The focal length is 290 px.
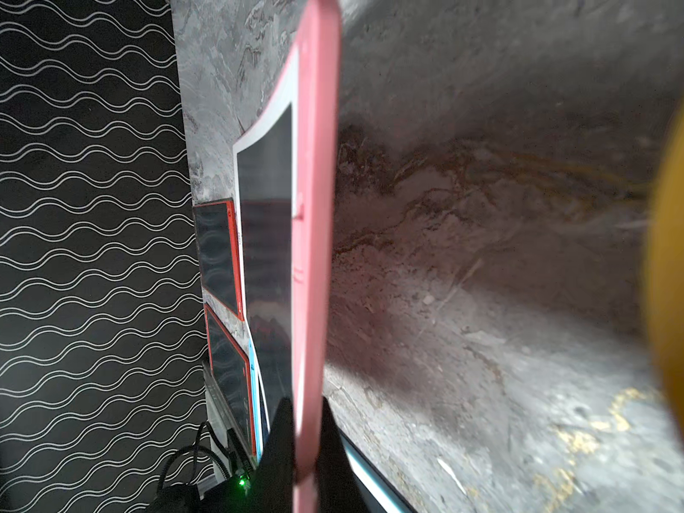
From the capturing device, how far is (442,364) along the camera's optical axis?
13.5 cm

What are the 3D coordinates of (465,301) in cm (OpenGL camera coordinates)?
(4.9, -1.6, -12.2)

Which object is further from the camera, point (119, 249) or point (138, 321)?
point (138, 321)

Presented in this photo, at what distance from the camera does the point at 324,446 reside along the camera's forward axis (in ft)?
0.246

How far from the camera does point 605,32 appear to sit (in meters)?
0.085

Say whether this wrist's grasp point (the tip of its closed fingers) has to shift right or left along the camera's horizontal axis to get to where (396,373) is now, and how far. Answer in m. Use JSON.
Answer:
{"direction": "right", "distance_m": 0.039}

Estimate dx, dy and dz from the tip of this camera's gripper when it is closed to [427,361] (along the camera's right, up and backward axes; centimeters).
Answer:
(5.0, 0.4, -4.5)

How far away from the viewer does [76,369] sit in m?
0.480

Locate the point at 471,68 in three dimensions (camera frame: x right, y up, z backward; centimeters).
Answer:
(4.6, 6.4, -11.0)

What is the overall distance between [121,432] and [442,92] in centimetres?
76.5

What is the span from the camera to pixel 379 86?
141 millimetres

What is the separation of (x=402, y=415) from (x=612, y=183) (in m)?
0.127

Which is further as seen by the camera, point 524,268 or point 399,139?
point 399,139

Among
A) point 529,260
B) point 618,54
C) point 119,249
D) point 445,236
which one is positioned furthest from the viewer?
point 119,249

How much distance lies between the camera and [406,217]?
0.454ft

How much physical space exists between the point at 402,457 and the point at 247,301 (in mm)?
209

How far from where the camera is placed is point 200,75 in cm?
36.4

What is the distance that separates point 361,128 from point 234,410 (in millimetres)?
449

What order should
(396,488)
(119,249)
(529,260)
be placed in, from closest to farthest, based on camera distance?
(529,260)
(396,488)
(119,249)

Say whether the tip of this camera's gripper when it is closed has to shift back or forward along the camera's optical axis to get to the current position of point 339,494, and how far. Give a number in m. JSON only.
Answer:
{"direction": "back", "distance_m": 0.032}

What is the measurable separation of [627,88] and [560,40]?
22mm

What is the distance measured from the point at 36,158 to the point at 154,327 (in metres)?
0.341

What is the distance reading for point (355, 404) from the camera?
18.7cm

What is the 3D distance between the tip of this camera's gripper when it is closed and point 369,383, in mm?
86

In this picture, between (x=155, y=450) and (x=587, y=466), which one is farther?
(x=155, y=450)

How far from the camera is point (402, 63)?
13.1cm

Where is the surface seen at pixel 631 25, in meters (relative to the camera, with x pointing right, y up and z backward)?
(0.072, 0.054, -0.081)
